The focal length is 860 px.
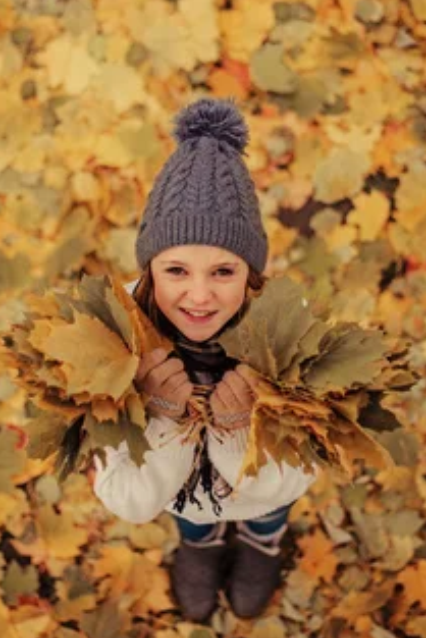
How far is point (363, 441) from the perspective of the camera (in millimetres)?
1534

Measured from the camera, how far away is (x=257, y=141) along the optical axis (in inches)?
113

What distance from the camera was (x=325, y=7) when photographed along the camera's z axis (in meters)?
2.92

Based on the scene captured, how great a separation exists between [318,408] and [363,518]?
50.3 inches

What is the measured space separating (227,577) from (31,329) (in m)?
1.33

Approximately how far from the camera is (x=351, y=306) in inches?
108

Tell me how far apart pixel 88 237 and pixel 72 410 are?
4.53 ft

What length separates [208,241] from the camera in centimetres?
161

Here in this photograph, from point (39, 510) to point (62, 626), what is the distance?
13.5 inches

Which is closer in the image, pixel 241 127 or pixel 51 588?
pixel 241 127

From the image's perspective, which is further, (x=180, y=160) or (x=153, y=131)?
(x=153, y=131)

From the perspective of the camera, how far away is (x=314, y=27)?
290 cm

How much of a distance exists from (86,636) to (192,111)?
5.41 feet

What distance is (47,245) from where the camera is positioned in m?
2.80

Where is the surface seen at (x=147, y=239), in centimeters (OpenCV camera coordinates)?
(-13, -16, 167)

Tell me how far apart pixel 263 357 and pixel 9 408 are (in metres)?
1.42

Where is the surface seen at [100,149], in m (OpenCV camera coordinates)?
(-0.38, -0.57, 2.85)

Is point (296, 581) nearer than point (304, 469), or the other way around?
point (304, 469)

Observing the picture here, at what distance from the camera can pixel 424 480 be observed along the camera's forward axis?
2658 millimetres

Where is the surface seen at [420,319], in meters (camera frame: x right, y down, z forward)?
(0.66, 0.00, 2.74)

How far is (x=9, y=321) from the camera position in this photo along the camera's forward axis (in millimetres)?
2751
